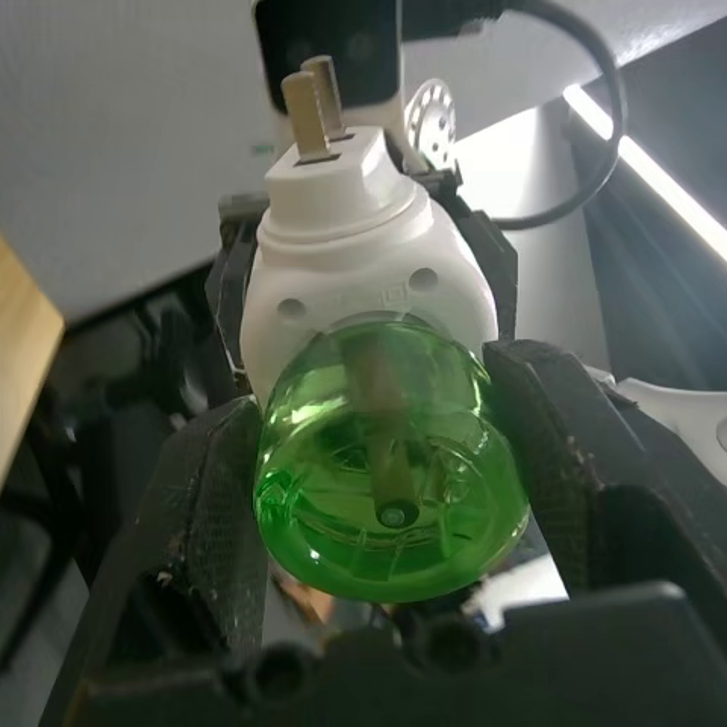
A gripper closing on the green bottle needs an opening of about 3.9 centimeters.
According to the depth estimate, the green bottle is 9.5 centimeters from the camera.
